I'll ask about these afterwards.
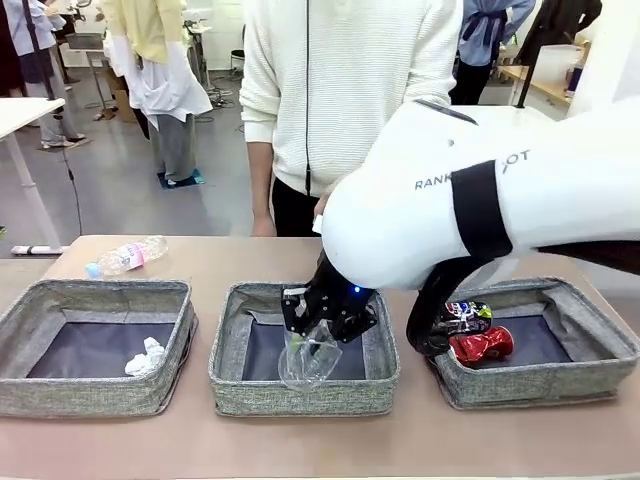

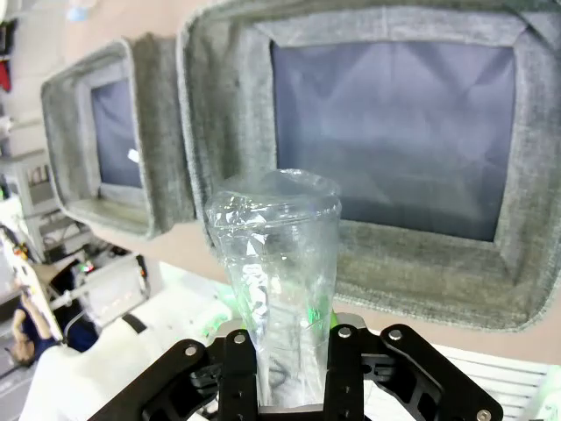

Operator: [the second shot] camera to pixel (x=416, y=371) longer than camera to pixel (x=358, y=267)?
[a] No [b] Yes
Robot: a
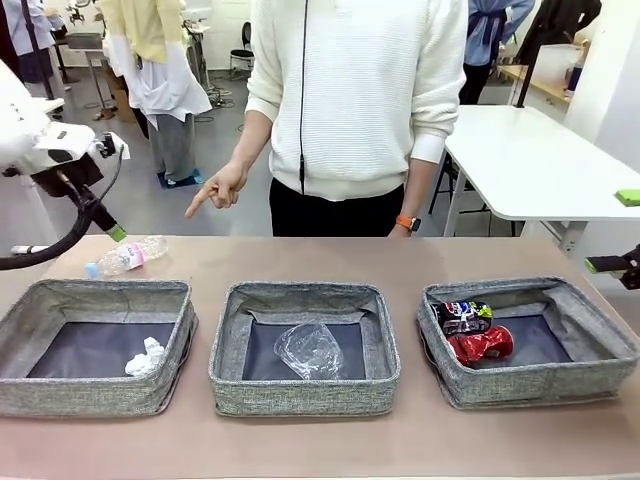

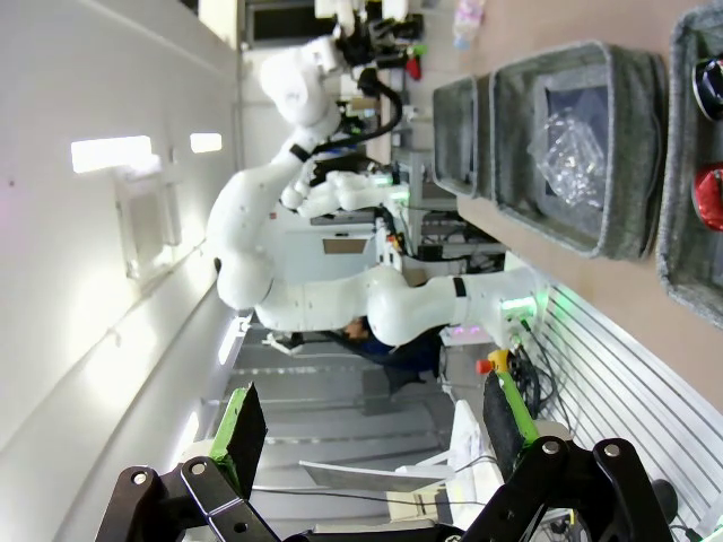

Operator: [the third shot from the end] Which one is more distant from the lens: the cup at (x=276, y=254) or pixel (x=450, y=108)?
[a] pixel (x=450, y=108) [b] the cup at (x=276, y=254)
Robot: a
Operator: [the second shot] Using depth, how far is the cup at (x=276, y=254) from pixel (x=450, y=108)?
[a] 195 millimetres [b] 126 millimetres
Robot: a
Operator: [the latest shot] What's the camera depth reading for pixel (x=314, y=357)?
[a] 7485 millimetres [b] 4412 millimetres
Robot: b
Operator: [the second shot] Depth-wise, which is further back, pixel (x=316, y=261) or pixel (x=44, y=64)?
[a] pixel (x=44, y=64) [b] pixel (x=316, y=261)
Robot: a
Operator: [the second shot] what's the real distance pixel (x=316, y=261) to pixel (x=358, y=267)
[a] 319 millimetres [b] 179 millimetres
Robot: b
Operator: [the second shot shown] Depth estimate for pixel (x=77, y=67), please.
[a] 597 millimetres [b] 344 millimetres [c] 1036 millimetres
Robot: b
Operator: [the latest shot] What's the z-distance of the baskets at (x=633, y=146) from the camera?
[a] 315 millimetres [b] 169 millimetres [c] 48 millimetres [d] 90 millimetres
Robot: a
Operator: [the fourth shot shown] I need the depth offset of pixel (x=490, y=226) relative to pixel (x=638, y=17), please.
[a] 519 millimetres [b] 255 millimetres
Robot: a
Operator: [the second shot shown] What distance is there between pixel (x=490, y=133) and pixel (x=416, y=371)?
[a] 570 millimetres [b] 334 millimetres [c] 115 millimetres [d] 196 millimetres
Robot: d
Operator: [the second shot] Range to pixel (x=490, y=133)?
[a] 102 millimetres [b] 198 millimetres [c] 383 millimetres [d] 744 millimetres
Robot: b
